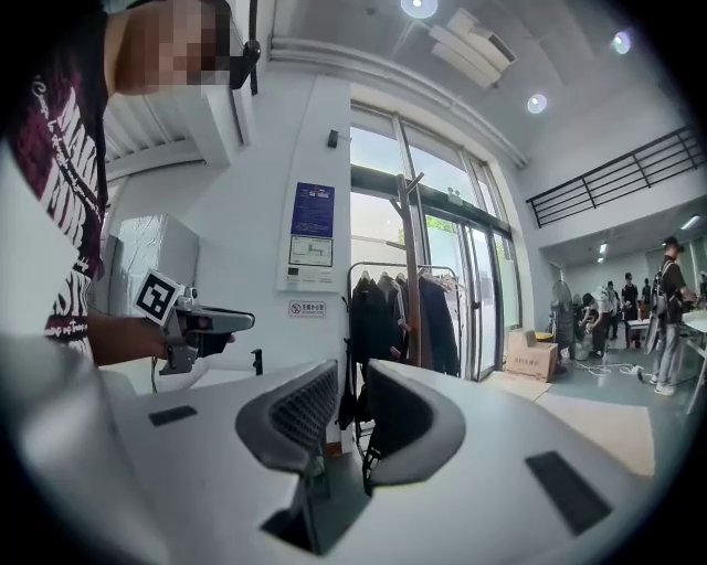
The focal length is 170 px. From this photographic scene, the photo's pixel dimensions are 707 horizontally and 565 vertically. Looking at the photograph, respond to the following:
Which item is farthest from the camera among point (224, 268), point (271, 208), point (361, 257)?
point (361, 257)

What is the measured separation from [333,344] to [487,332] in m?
2.437

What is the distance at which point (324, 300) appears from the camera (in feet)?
3.705

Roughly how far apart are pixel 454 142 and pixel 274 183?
155.47 inches

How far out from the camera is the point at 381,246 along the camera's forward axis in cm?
172.6

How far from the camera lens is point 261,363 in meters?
0.876

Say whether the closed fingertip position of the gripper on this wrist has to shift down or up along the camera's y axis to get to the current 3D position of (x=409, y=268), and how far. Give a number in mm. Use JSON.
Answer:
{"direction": "up", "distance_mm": 92}

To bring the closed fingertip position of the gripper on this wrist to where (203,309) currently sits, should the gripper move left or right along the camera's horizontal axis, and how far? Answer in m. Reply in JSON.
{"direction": "left", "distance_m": 0.254}

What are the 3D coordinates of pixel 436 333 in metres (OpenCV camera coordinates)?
(0.556, 0.356, 1.019)

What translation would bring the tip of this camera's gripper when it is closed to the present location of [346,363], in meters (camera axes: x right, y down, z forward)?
(-0.045, 0.539, 1.007)

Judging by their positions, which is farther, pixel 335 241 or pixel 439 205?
pixel 439 205

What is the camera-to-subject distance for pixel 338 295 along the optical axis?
1.156 metres

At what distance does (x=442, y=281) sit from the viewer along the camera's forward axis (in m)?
1.156

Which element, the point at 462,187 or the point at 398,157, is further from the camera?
the point at 462,187

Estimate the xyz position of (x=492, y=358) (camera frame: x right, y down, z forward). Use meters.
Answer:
(2.244, 1.258, 2.098)

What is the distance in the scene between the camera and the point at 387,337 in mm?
926

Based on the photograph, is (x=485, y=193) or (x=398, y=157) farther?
(x=485, y=193)

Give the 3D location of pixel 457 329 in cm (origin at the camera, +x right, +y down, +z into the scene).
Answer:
(95.8, 44.9, 135.6)

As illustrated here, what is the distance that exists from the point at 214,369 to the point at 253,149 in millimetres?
1773

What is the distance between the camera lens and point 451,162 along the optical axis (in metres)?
2.618

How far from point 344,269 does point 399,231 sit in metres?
1.011

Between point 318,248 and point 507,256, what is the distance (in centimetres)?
361.4

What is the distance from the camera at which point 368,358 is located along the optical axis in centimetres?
100.5

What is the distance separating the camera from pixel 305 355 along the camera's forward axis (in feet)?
3.448

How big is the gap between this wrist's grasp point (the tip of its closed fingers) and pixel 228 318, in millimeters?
235

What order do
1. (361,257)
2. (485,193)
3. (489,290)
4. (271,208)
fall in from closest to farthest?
(271,208) < (361,257) < (489,290) < (485,193)

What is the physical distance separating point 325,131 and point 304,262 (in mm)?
1369
